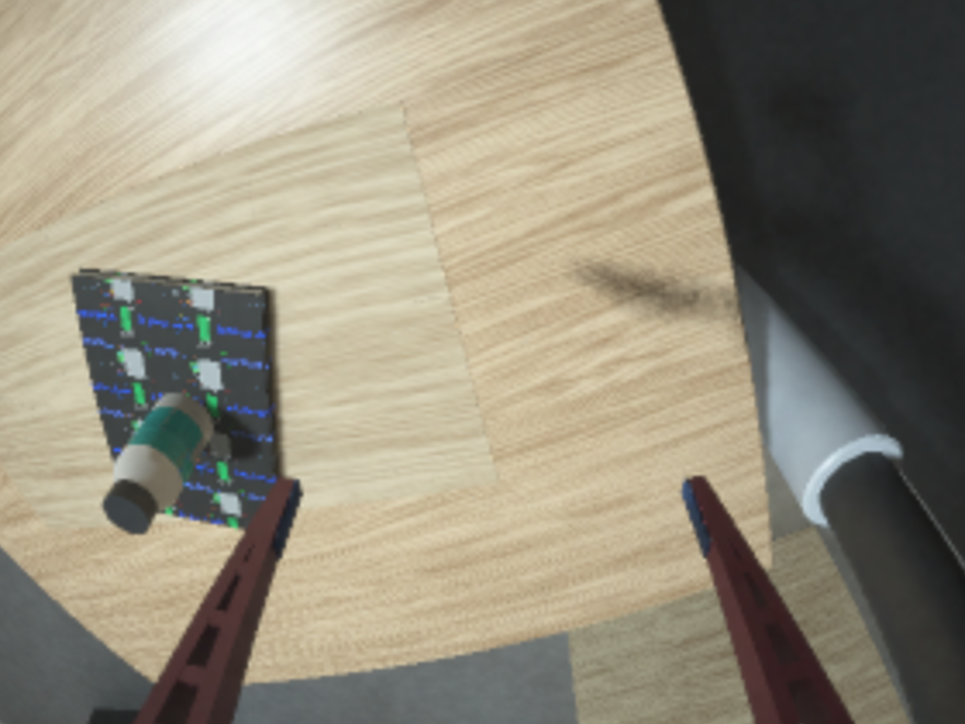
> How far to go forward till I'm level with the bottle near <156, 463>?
11.7 cm
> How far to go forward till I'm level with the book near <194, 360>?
17.7 cm
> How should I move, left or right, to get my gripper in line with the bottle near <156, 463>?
Left
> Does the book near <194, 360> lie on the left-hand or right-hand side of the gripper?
Left
